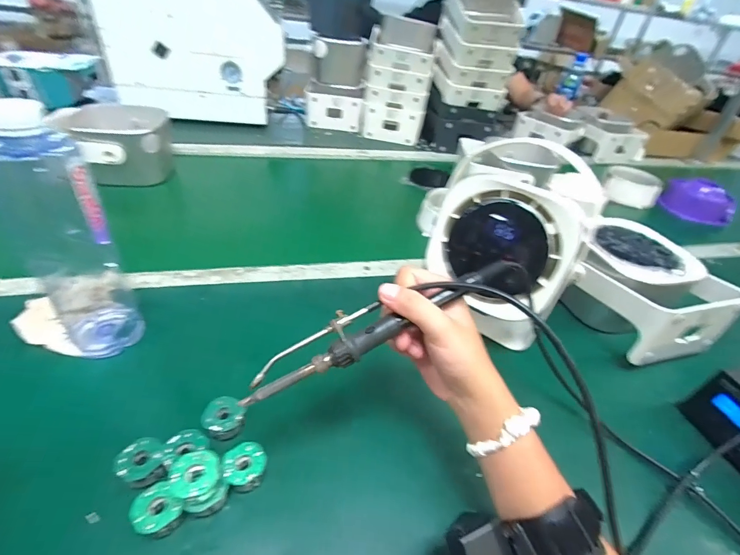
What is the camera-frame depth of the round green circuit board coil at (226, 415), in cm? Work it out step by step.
Edges: (200, 418), (245, 418)
Real span across the line of sight ~ 4.0 cm
Span in the image = 245 - 200 = 45 px
Focal length ~ 360 px
Distance = focal length * real span / span in the image = 360 * 4.0 / 45 = 32.0 cm
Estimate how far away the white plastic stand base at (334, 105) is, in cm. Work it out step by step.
Edges: (304, 102), (363, 102)
Real span across the line of sight ~ 16.0 cm
Span in the image = 363 - 304 = 59 px
Distance = focal length * real span / span in the image = 360 * 16.0 / 59 = 97.6 cm
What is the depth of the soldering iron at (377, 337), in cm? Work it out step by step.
Edges: (238, 404), (518, 265)
Real span across the line of sight ~ 22.4 cm
Span in the image = sqrt((518 - 238)**2 + (404 - 265)**2) = 313 px
Distance = focal length * real span / span in the image = 360 * 22.4 / 313 = 25.8 cm
